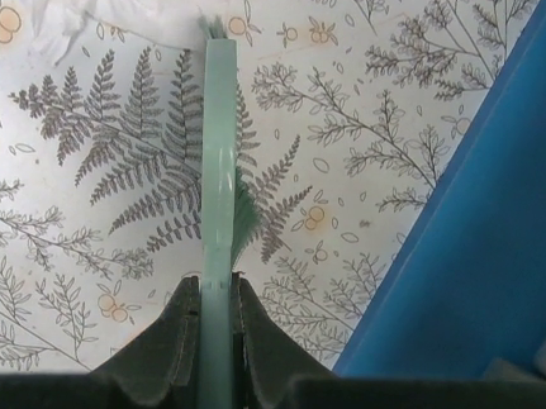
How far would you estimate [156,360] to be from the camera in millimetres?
82

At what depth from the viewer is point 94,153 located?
246 millimetres

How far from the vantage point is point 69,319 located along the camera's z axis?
26.1 centimetres

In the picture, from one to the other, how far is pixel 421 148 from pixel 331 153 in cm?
5.1

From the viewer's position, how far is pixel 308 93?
0.863 ft

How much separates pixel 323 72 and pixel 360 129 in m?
0.036

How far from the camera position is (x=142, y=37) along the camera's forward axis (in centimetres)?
23.9

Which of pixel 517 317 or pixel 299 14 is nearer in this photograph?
pixel 299 14

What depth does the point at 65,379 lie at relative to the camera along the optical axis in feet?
0.106

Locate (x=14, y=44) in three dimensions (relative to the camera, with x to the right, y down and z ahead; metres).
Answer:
(-0.123, -0.076, 0.227)

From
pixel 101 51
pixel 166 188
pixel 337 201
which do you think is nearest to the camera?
pixel 101 51

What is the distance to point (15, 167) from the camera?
239mm

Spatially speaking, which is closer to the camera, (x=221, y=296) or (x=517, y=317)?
(x=221, y=296)

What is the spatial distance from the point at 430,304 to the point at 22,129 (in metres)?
0.243

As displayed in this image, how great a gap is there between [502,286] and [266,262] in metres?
0.140

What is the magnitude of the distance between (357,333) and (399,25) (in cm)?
17.2

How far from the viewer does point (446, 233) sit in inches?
11.43

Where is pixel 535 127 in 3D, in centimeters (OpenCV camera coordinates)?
(14.1, -4.2, 28.5)

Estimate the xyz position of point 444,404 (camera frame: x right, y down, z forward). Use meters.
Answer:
(0.011, 0.013, 0.034)

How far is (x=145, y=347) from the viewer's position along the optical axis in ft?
0.288

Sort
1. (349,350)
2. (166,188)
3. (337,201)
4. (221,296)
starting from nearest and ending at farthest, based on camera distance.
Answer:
(221,296) < (166,188) < (337,201) < (349,350)

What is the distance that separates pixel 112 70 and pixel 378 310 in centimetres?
19.7

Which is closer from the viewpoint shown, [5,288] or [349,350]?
[5,288]
